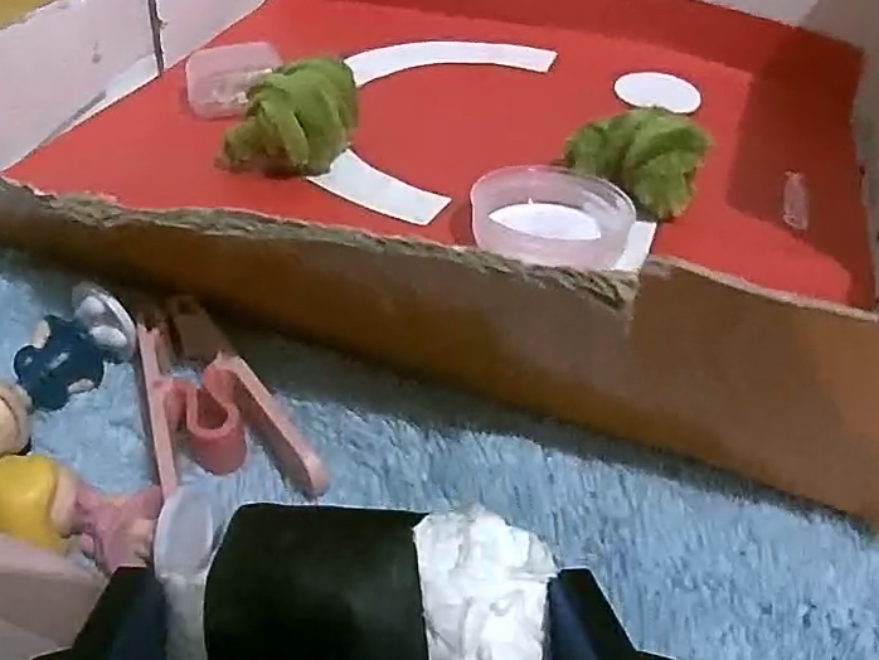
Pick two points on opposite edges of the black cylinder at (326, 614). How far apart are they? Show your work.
Physical span ≈ 3.4 cm
Opposite edges: (204, 606), (423, 621)
Span in the image = √((423 − 204)² + (621 − 606)²) = 220 px
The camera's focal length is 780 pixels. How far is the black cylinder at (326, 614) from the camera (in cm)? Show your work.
Distance from the camera = focal length × physical span ÷ span in the image = 780 × 3.4 ÷ 220 = 12.1 cm
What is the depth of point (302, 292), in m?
0.146
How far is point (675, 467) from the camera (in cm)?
14.6
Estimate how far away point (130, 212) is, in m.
0.139
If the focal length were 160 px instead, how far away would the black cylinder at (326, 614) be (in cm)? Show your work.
Distance from the camera = focal length × physical span ÷ span in the image = 160 × 3.4 ÷ 220 = 2.5 cm
